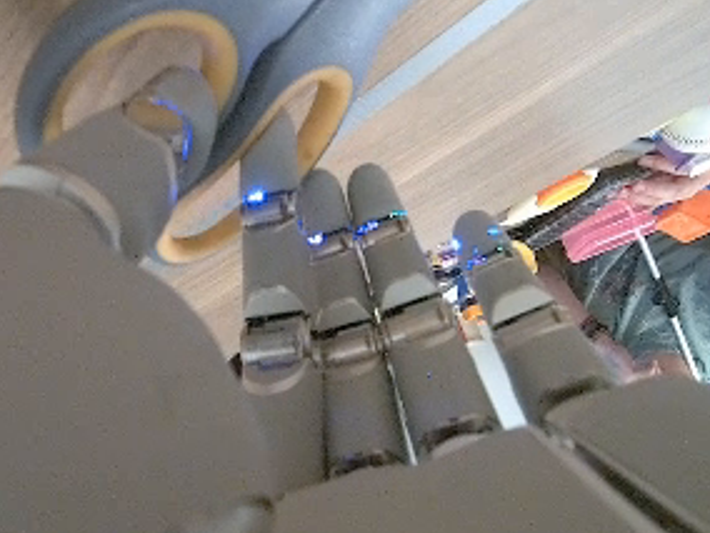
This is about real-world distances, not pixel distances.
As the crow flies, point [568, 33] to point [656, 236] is 121.0 centimeters.
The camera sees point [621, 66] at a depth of 33.3 centimeters.
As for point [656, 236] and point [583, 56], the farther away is point [656, 236].
